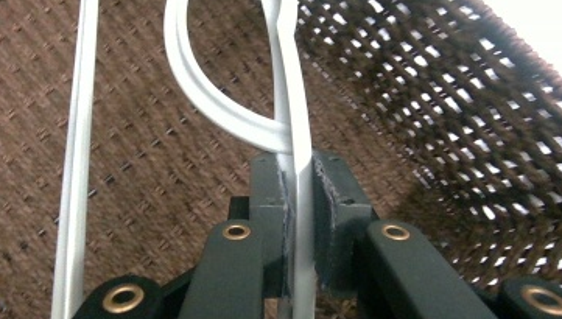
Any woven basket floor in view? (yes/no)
Yes.

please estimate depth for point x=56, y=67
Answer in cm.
21.8

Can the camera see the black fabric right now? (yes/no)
No.

